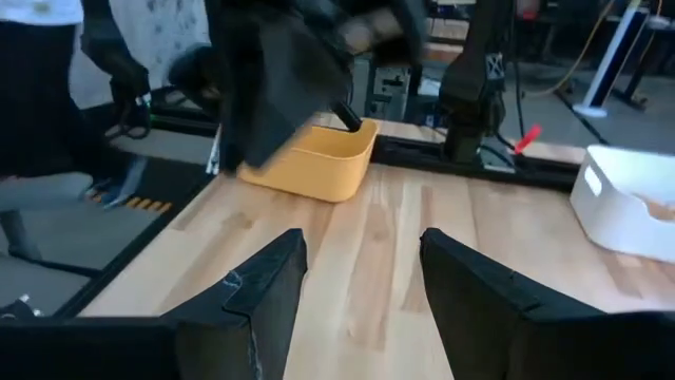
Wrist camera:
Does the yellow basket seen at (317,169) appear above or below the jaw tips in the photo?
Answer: Above
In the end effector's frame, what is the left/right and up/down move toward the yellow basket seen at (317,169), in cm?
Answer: Left by 3.3 centimeters and down by 7.6 centimeters
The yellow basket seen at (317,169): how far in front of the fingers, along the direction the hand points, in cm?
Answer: 32.5 centimeters
